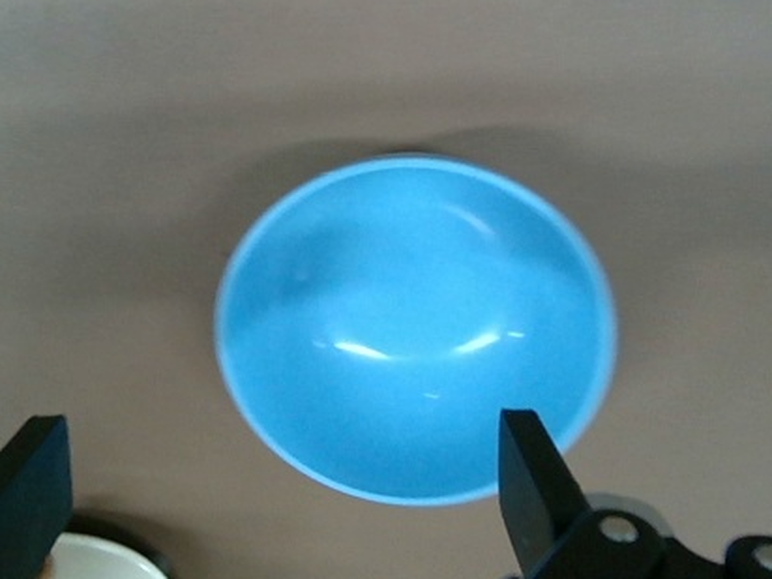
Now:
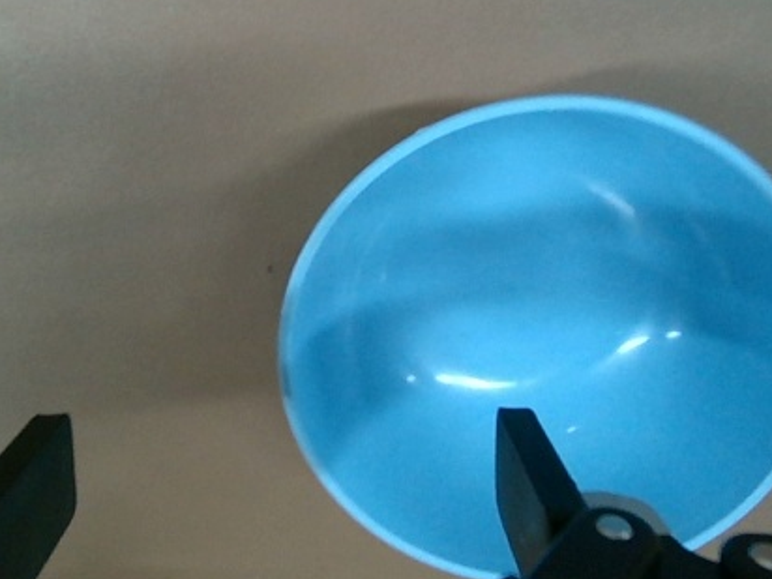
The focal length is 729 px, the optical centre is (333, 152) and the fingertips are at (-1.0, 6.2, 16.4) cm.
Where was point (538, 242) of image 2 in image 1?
[425, 252]
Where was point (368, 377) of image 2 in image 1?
[287, 339]
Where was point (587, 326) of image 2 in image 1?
[452, 319]
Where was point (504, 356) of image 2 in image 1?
[392, 335]
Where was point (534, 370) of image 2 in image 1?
[411, 347]
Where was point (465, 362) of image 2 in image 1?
[364, 335]
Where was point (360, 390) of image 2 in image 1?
[279, 348]
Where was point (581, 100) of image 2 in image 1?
[464, 167]
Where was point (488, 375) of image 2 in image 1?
[378, 347]
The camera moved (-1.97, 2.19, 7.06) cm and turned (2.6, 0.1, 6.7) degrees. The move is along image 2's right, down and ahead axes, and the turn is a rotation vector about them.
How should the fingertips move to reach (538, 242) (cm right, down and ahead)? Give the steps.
Match in image 1: (425, 252)
Lens distortion: small
Without the rotation = (425, 252) rotated by (-2.6, -0.1, -6.7) degrees = (437, 274)
Disparity in x = 437 − 538 = -101 px
Pixels from centre = 437 − 333 = 104 px
Depth = (focal length × move right − pixels from centre × move ahead) / disparity = (729 × (-1.97) − 104 × 7.06) / (-101) = (-1436.13 − 734.24) / (-101) = -2170.37 / (-101) = 21.5 cm
Right of the camera = (x − centre x) × depth / focal length = (538 − 333) × 21.5 / 729 = 6.0 cm
Down from the camera = (y − centre y) × depth / focal length = (242 − 152) × 21.5 / 729 = 2.7 cm
Offset = (right, down, depth) − fingertips = (6.0, 2.7, 21.5) − (-1.0, 6.2, 16.4) = (7.0, -3.5, 5.1) cm
Would the fingertips close on that exact spot? no
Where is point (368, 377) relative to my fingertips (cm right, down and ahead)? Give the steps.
Match in image 1: (287, 339)
Lens distortion: small
Without the rotation = (287, 339) rotated by (-2.6, -0.1, -6.7) degrees = (309, 379)
Disparity in x = 309 − 368 = -59 px
Pixels from centre = 309 − 333 = -24 px
Depth = (focal length × move right − pixels from centre × move ahead) / disparity = (729 × (-1.97) − (-24) × 7.06) / (-59) = (-1436.13 − (-169.44)) / (-59) = -1266.69 / (-59) = 21.5 cm
Right of the camera = (x − centre x) × depth / focal length = (368 − 333) × 21.5 / 729 = 1.0 cm
Down from the camera = (y − centre y) × depth / focal length = (377 − 152) × 21.5 / 729 = 6.6 cm
Offset = (right, down, depth) − fingertips = (1.0, 6.6, 21.5) − (-1.0, 6.2, 16.4) = (2.0, 0.4, 5.1) cm
Would the fingertips close on that exact spot? no
